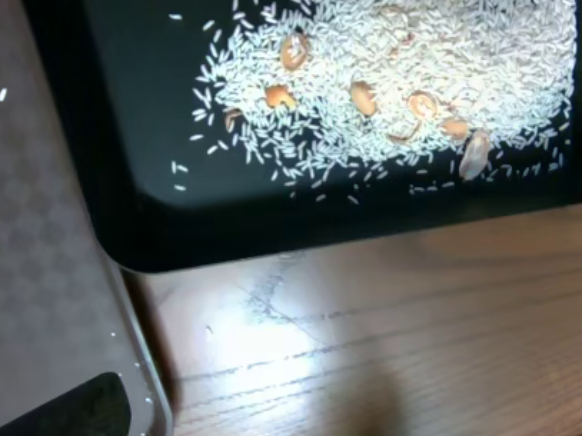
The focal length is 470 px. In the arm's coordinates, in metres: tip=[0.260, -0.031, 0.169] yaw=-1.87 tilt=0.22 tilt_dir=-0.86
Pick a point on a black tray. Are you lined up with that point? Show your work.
Black tray: pixel (366, 222)
Spot straight below the gripper: (314, 235)
Error right in the picture ≈ 0.030 m
Error up in the picture ≈ 0.003 m
Picture right, in the arm's axes = (cos(yaw), sin(yaw)) = (cos(-1.87), sin(-1.87)) = (-0.295, -0.956)
Picture up, in the arm's axes = (-sin(yaw), cos(yaw)) = (0.956, -0.295)
Move = error right * picture right + error up * picture up = 0.030 * (-0.295, -0.956) + 0.003 * (0.956, -0.295) = (-0.006, -0.030) m
Goal = tip + move = (0.260, -0.031) + (-0.006, -0.030) = (0.254, -0.061) m
Length of the move = sqrt((-0.006)^2 + (-0.030)^2) = 0.031 m
Lined up (within 0.02 m)? 0.031 >= 0.02, so no
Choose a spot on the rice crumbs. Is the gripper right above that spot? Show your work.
Rice crumbs: pixel (381, 59)
Spot straight below the gripper: (314, 235)
Error right in the picture ≈ 0.038 m
Error up in the picture ≈ 0.091 m
Picture right, in the arm's axes = (cos(yaw), sin(yaw)) = (cos(-1.87), sin(-1.87)) = (-0.295, -0.956)
Picture up, in the arm's axes = (-sin(yaw), cos(yaw)) = (0.956, -0.295)
Move = error right * picture right + error up * picture up = 0.038 * (-0.295, -0.956) + 0.091 * (0.956, -0.295) = (0.076, -0.063) m
Goal = tip + move = (0.260, -0.031) + (0.076, -0.063) = (0.336, -0.094) m
Length of the move = sqrt(0.076^2 + (-0.063)^2) = 0.099 m
Lined up (within 0.02 m)? 0.099 >= 0.02, so no
